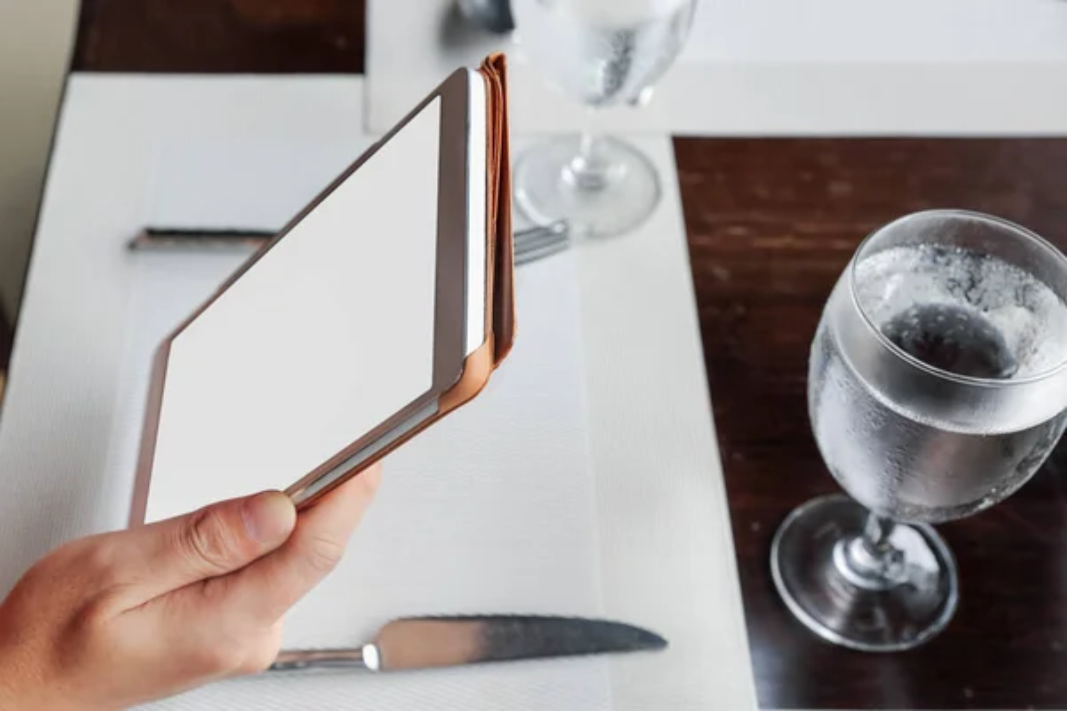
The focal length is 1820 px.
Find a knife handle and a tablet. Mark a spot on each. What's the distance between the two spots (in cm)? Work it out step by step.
Knife handle: at (320, 658), depth ≈ 67.2 cm
Tablet: at (345, 317), depth ≈ 62.4 cm
Offset across the image ≈ 12.6 cm
Depth offset = 67.2 - 62.4 = 4.8 cm
Distance = √(offset across the image² + depth offset²) = √(12.6² + 4.8²) = 13.5 cm
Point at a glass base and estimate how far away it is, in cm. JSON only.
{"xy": [856, 592], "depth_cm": 71.8}
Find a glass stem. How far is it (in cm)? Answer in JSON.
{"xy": [872, 557], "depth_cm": 72.7}
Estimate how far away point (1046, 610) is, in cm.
70.4
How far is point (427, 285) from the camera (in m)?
0.59
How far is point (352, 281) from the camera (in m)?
0.63
